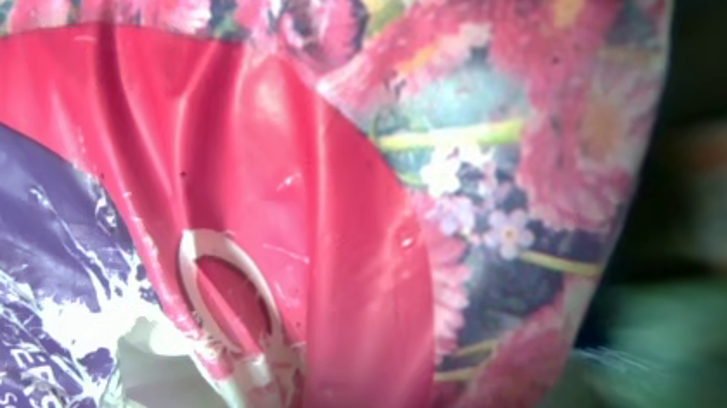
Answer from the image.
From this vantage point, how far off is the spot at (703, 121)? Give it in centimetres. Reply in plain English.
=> The estimated depth of the spot at (703, 121) from the camera is 21.2 centimetres.
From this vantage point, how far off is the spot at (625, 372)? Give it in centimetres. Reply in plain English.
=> The estimated depth of the spot at (625, 372) from the camera is 21.4 centimetres.
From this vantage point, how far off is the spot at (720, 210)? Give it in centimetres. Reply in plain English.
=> The estimated depth of the spot at (720, 210) from the camera is 20.2 centimetres.
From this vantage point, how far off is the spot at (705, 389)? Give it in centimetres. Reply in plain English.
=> The estimated depth of the spot at (705, 389) from the camera is 20.9 centimetres.
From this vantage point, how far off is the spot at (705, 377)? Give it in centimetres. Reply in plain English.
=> The estimated depth of the spot at (705, 377) from the camera is 20.8 centimetres.
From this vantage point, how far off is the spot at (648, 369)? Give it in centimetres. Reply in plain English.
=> The estimated depth of the spot at (648, 369) from the camera is 21.0 centimetres.
